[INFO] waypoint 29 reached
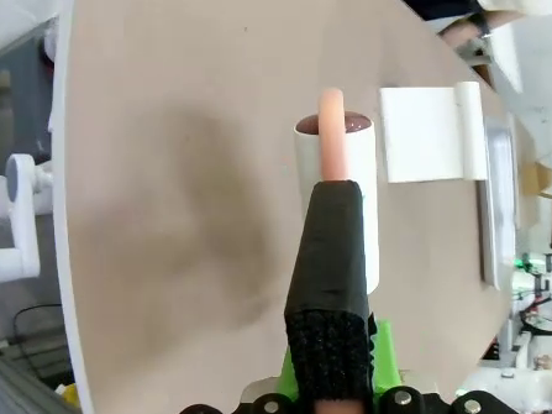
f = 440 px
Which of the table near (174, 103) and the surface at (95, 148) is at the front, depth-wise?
surface at (95, 148)
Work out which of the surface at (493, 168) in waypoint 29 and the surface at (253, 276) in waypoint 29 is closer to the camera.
surface at (253, 276) in waypoint 29
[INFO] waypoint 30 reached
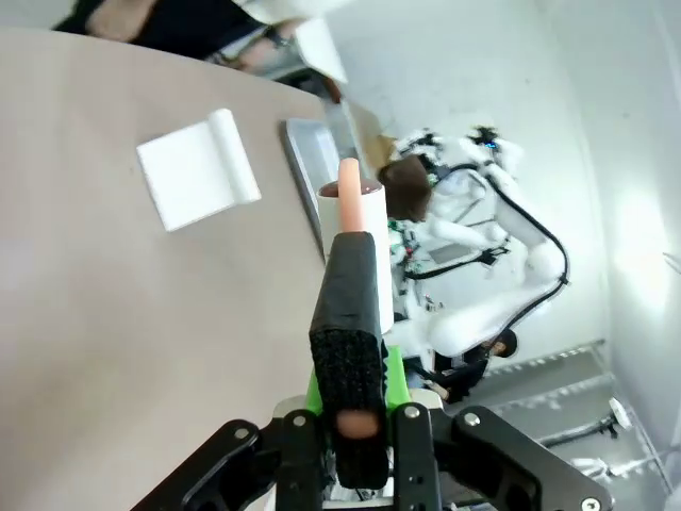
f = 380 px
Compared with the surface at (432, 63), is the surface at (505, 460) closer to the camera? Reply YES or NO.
YES
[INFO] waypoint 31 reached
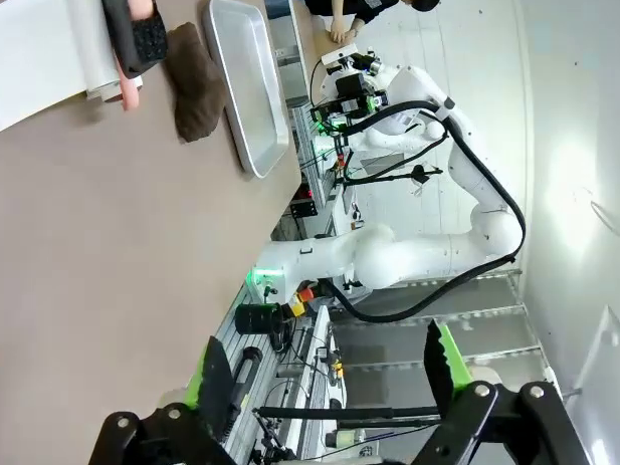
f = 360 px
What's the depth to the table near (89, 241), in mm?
299
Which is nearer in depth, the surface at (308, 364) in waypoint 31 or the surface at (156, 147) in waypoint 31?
surface at (156, 147) in waypoint 31
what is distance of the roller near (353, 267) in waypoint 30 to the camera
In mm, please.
135
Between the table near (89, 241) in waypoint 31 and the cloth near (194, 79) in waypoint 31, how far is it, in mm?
262
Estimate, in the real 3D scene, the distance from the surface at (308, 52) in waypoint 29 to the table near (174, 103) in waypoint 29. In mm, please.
151
